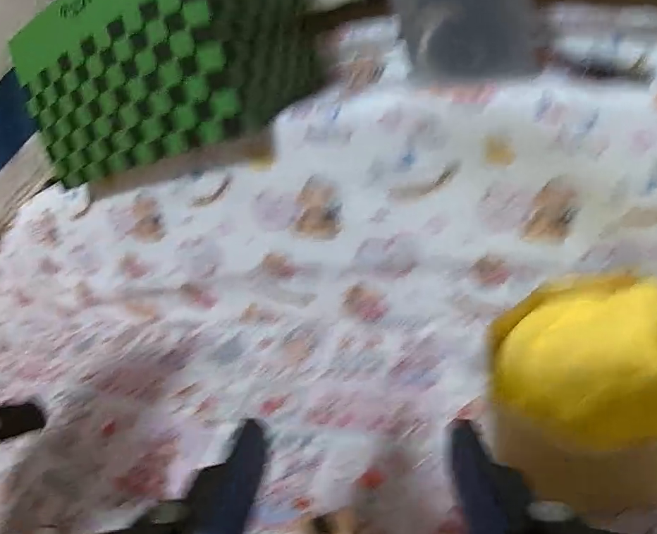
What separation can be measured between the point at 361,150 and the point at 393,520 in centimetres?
18.2

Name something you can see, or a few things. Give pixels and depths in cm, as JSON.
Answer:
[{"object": "pendant", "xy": [323, 530], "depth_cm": 16.0}]

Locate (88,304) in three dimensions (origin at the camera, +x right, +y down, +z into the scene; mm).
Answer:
(-236, 30, 376)

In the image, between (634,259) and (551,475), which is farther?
(634,259)

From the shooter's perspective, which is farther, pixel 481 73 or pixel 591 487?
pixel 481 73

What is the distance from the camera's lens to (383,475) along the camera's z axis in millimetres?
178

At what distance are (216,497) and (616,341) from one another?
0.638 ft

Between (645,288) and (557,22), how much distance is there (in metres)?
0.195

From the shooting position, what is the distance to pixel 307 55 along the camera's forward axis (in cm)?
28.9

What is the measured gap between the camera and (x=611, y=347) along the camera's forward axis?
17.6cm

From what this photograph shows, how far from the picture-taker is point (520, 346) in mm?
191

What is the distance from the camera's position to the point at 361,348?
25.9cm

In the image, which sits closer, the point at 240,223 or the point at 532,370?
the point at 532,370

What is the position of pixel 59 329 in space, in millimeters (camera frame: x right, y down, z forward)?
(-299, 60, 408)

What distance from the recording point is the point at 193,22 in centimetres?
18.6

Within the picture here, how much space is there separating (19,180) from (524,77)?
42.0 cm

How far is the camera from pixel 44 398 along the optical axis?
29.0 centimetres

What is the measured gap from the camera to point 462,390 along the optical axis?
215 mm
